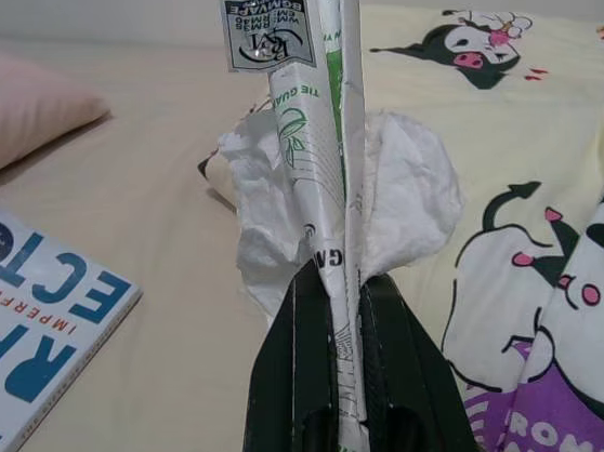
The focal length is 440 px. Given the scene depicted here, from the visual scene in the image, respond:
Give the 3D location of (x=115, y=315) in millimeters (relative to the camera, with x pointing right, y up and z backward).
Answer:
(-139, -67, -329)

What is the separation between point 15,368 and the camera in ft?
0.937

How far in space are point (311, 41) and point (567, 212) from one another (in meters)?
0.209

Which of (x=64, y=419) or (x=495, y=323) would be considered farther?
(x=64, y=419)

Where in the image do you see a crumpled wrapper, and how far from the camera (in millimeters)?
(317, 110), 110 millimeters

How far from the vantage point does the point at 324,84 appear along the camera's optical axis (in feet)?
0.373

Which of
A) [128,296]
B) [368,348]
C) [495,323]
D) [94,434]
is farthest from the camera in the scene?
[128,296]

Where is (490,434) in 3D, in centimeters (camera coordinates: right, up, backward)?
(9.6, -10.5, -22.3)

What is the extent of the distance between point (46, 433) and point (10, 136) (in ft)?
1.186

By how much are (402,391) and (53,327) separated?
0.311 metres

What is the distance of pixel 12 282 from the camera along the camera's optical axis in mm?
322

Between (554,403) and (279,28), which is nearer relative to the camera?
(279,28)

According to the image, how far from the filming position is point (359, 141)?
0.115 metres

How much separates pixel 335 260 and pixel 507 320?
6.73 inches

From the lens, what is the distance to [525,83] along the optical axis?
21.95 inches

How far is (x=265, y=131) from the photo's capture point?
0.406 feet

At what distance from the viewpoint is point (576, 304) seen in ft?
0.697

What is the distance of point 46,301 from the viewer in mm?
322
